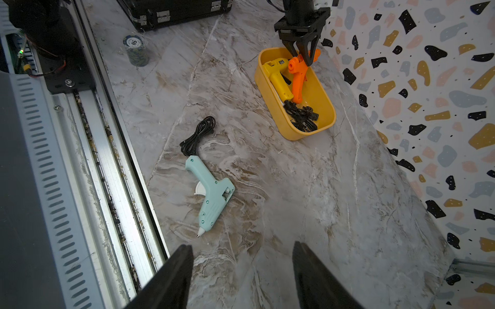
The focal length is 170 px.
[INFO] EE-frame delta to the orange gun: 126 mm right, then 73 mm up, then 394 mm forward
